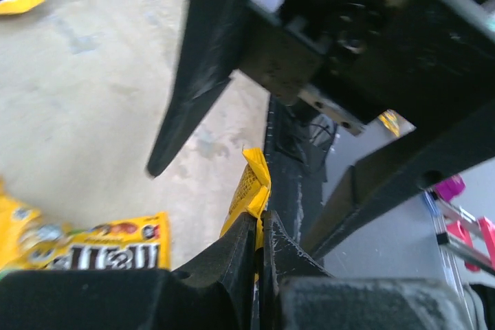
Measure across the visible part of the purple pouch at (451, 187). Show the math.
Real size ≈ 6.3 cm
Opposite edges: (438, 195), (462, 181)
Apparent size = √((462 − 438)² + (195 − 181)²) = 28 px
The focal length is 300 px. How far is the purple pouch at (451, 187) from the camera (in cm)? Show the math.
Depth = focal length × real size ÷ apparent size = 300 × 6.3 ÷ 28 = 67.5 cm
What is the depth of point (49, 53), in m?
0.282
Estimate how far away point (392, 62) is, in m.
0.114
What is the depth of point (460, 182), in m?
0.699
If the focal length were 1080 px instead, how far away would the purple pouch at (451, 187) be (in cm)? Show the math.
Depth = focal length × real size ÷ apparent size = 1080 × 6.3 ÷ 28 = 243.0 cm
